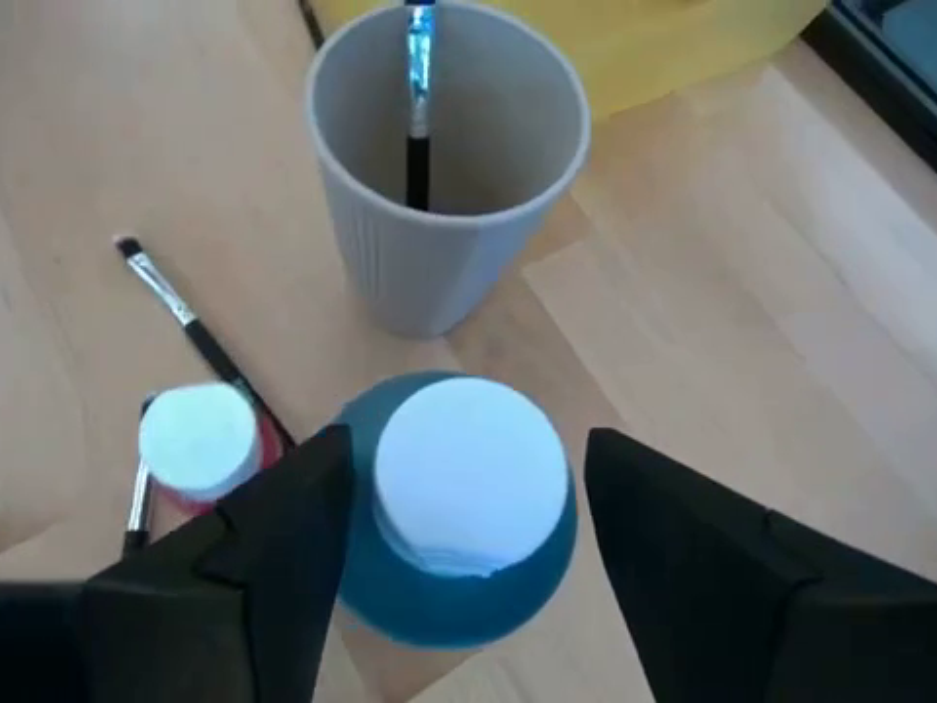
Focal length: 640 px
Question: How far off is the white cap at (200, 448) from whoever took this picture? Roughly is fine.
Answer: That's 15 cm.

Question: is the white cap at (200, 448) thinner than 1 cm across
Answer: No.

